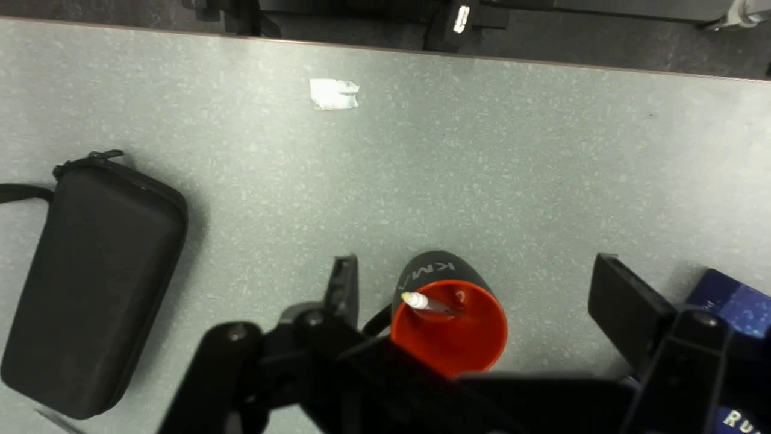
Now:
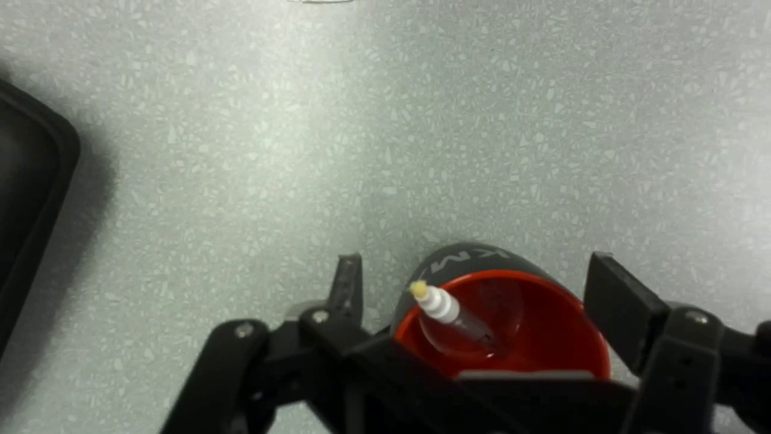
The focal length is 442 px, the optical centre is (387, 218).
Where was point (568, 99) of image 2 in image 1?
[492, 161]
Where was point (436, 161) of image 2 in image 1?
[412, 202]
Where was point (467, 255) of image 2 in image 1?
[432, 268]
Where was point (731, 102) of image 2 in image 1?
[591, 158]
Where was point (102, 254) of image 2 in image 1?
[203, 270]
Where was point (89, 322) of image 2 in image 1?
[197, 312]
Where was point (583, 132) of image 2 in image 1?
[503, 181]
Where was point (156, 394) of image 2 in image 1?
hidden
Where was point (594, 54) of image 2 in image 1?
[507, 134]
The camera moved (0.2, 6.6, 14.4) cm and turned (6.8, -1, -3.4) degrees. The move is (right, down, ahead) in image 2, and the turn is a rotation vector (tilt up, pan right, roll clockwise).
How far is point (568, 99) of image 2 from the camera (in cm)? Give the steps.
Match in image 1: (492, 161)
Lens distortion: small
Corrected for the turn = (492, 161) rotated by (-6.8, 1, 3.4) degrees = (501, 220)
Disparity in y = 220 − 99 = 121 px
Pixels from centre = 220 − 218 = 2 px
Depth = (focal length × move down − pixels from centre × move ahead) / disparity = (442 × 6.6 − 2 × 14.4) / 121 = (2917.2 − 28.8) / 121 = 2888.4 / 121 = 23.9 cm
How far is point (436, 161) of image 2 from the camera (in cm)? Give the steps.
Match in image 1: (412, 202)
Lens distortion: small
Corrected for the turn = (412, 202) rotated by (-6.8, 1, 3.4) degrees = (419, 256)
Disparity in y = 256 − 161 = 95 px
Pixels from centre = 256 − 218 = 38 px
Depth = (focal length × move down − pixels from centre × move ahead) / disparity = (442 × 6.6 − 38 × 14.4) / 95 = (2917.2 − 547.2) / 95 = 2370 / 95 = 24.9 cm
